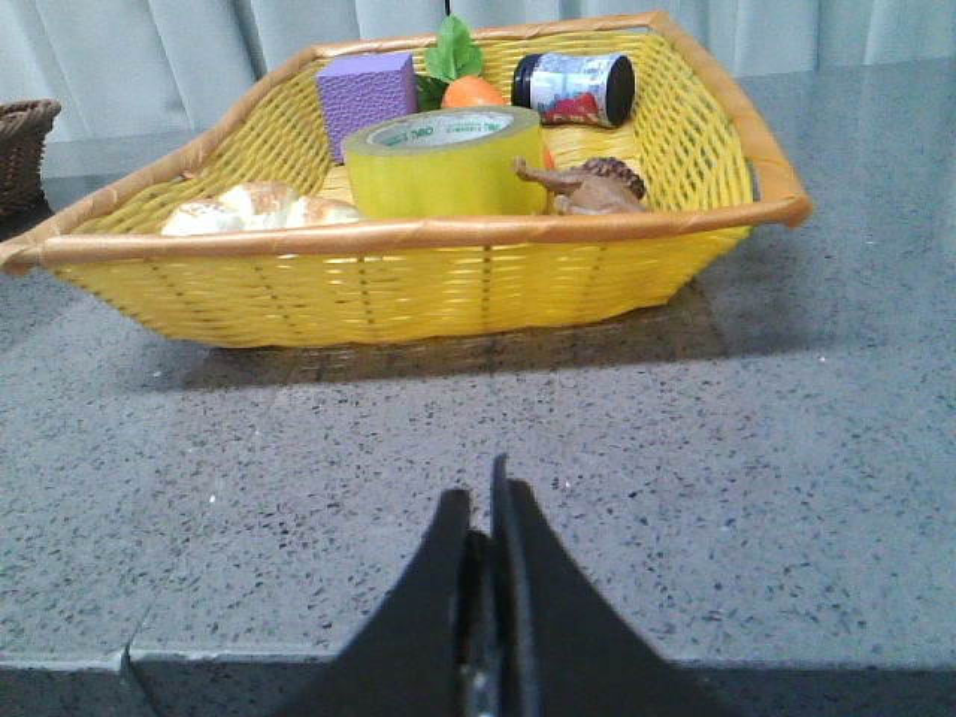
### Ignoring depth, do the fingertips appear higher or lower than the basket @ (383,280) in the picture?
lower

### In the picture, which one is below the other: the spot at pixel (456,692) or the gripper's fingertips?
the spot at pixel (456,692)

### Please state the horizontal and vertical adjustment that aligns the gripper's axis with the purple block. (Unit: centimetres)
left 7.8 cm, then up 5.5 cm

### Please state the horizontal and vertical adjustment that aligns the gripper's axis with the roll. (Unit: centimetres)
left 2.2 cm, then up 2.5 cm

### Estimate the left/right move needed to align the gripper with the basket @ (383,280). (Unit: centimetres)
left 3.8 cm

